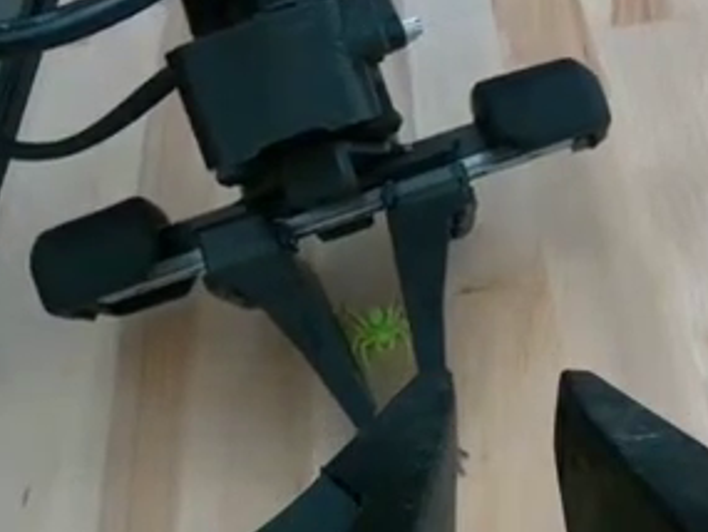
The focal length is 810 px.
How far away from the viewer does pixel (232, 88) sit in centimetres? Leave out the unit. 22.0
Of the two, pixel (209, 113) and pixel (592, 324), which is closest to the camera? pixel (209, 113)
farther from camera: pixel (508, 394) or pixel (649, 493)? pixel (508, 394)
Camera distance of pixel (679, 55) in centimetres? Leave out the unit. 35.4
